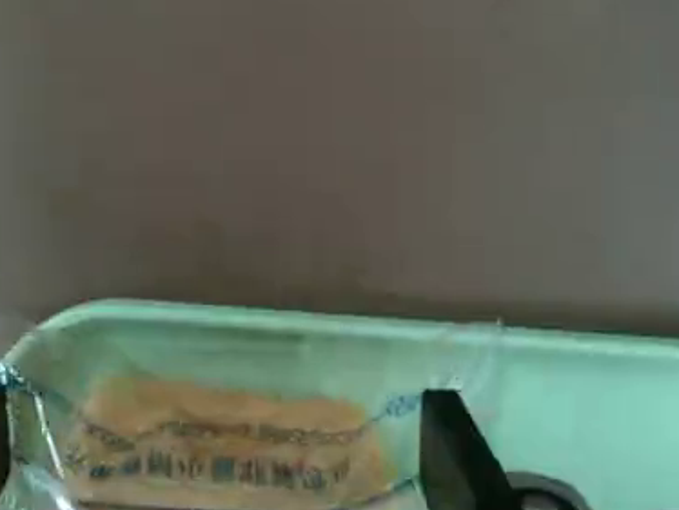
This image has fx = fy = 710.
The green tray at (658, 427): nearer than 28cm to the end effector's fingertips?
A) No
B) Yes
B
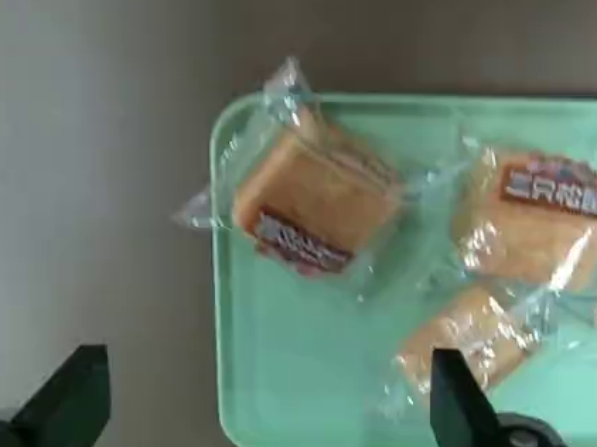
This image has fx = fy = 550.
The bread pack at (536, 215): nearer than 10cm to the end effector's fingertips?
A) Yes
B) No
B
